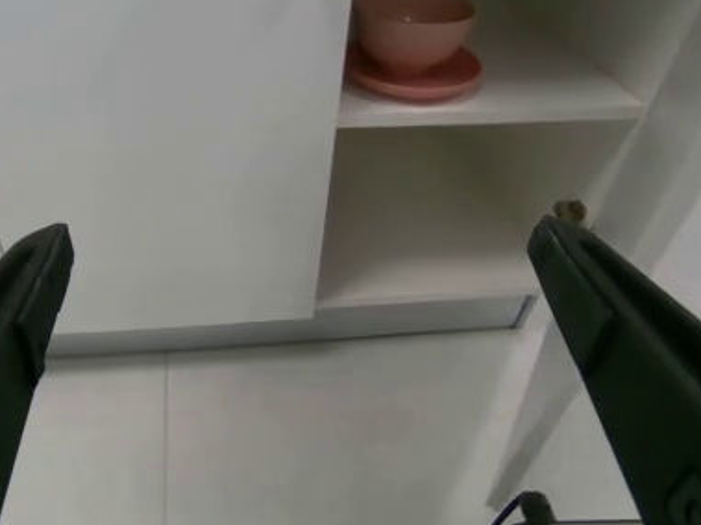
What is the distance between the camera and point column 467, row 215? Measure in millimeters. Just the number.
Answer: 1038
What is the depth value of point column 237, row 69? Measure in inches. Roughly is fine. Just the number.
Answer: 24
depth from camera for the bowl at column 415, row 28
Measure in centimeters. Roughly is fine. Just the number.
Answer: 71
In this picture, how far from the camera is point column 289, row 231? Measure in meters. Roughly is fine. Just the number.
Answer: 0.74
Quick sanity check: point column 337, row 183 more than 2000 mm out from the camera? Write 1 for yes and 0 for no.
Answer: 0
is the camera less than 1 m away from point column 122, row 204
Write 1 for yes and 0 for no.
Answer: 1
